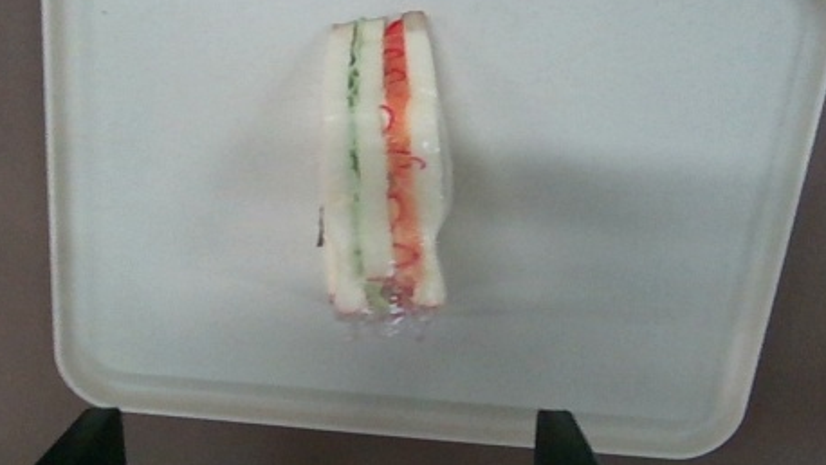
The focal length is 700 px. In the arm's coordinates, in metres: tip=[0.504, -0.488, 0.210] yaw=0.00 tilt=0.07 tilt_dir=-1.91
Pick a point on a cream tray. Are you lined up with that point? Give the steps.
Cream tray: pixel (617, 206)
Where the gripper would land: (366, 228)
Error right in the image ≈ 0.127 m
Error up in the image ≈ -0.001 m
Image right, in the arm's axes = (cos(yaw), sin(yaw)) = (cos(0.00), sin(0.00)) = (1.000, 0.000)
Image up, in the arm's axes = (-sin(yaw), cos(yaw)) = (0.000, 1.000)
Move = error right × image right + error up × image up = 0.127 × (1.000, 0.000) + (-0.001) × (0.000, 1.000) = (0.127, -0.001) m
New position = tip + move = (0.504, -0.488) + (0.127, -0.001) = (0.631, -0.489) m
Length of the move = √(0.127² + (-0.001)²) = 0.127 m
Lined up (within 0.02 m)? 0.127 ≥ 0.02, so no
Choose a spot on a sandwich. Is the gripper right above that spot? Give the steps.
Sandwich: pixel (386, 168)
Where the gripper would land: (366, 228)
Error right in the image ≈ 0.010 m
Error up in the image ≈ 0.027 m
Image right, in the arm's axes = (cos(yaw), sin(yaw)) = (cos(0.00), sin(0.00)) = (1.000, 0.000)
Image up, in the arm's axes = (-sin(yaw), cos(yaw)) = (0.000, 1.000)
Move = error right × image right + error up × image up = 0.010 × (1.000, 0.000) + 0.027 × (0.000, 1.000) = (0.010, 0.027) m
New position = tip + move = (0.504, -0.488) + (0.010, 0.027) = (0.514, -0.461) m
Length of the move = √(0.010² + 0.027²) = 0.029 m
Lined up (within 0.02 m)? 0.029 ≥ 0.02, so no
